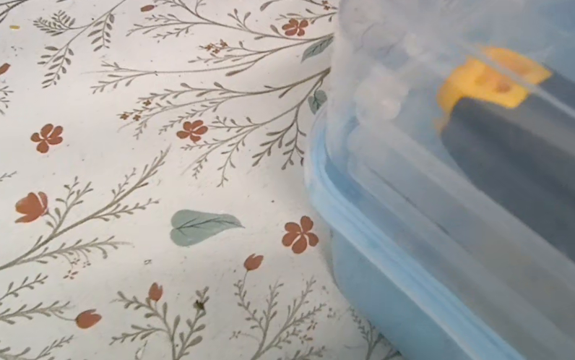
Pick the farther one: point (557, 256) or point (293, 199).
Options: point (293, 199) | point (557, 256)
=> point (293, 199)
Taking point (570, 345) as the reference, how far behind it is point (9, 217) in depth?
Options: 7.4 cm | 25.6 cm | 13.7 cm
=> 13.7 cm
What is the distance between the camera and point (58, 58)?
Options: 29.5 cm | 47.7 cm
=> 29.5 cm
